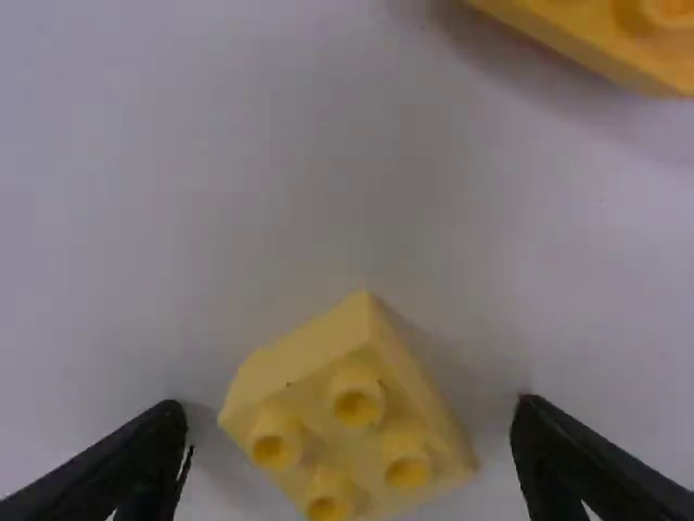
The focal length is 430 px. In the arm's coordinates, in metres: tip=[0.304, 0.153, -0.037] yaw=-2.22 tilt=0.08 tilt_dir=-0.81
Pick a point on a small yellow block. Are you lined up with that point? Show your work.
Small yellow block: pixel (347, 423)
Going straight down, the gripper lands at: (351, 421)
Error right in the picture ~ 0.000 m
Error up in the picture ~ 0.016 m
Picture right, in the arm's axes = (cos(yaw), sin(yaw)) = (cos(-2.22), sin(-2.22)) = (-0.605, -0.797)
Picture up, in the arm's axes = (-sin(yaw), cos(yaw)) = (0.797, -0.605)
Move = error right * picture right + error up * picture up = 0.000 * (-0.605, -0.797) + 0.016 * (0.797, -0.605) = (0.013, -0.010) m
Target = tip + move = (0.304, 0.153) + (0.013, -0.010) = (0.317, 0.143) m
Distance to move = sqrt(0.013**2 + (-0.010)**2) = 0.016 m
Lined up (within 0.02 m)? 0.016 < 0.02, so yes
